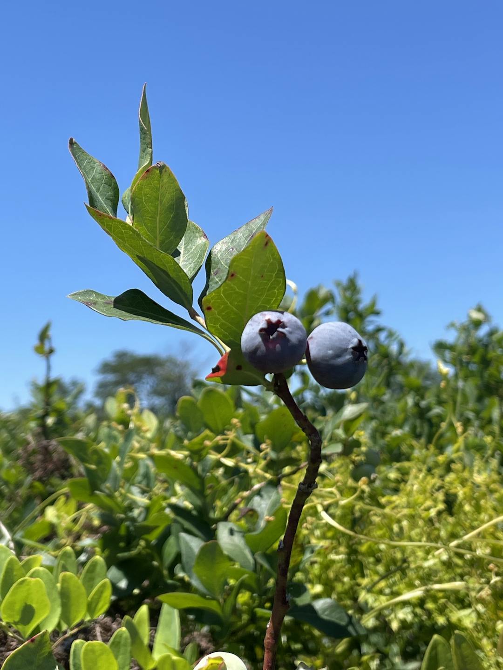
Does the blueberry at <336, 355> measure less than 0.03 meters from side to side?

yep

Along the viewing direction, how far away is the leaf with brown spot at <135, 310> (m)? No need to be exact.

About 0.18 meters.

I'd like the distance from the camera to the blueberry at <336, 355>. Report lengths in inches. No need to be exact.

Roughly 6 inches.

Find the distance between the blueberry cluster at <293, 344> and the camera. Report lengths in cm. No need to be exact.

16 centimeters.

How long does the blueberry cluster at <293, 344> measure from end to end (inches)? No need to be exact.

About 1 inch.

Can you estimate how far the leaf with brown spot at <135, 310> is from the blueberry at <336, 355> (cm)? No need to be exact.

approx 4 centimeters

